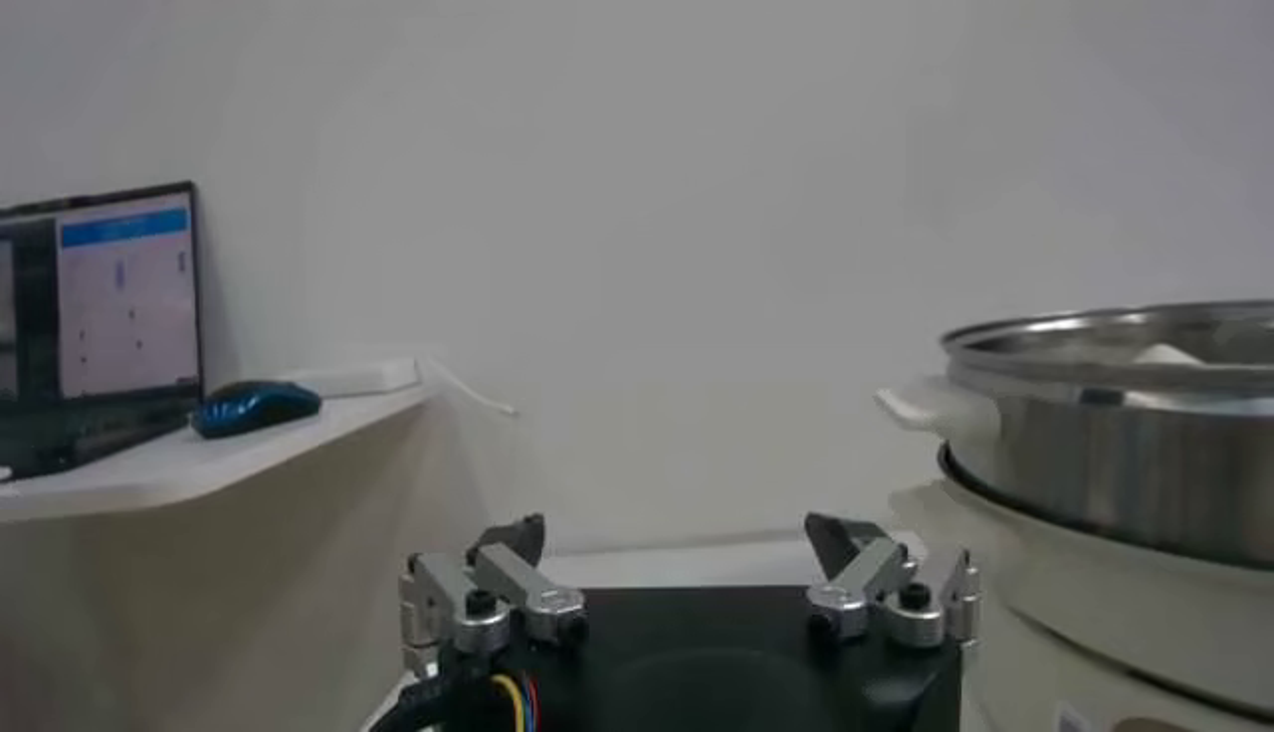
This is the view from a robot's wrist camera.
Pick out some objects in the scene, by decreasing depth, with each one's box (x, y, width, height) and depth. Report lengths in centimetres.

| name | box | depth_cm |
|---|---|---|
| laptop | [0, 183, 203, 294] | 71.0 |
| white power adapter | [283, 358, 137, 40] | 63.5 |
| blue computer mouse | [191, 380, 131, 60] | 49.5 |
| stainless steel steamer pot | [878, 300, 396, 269] | 24.1 |

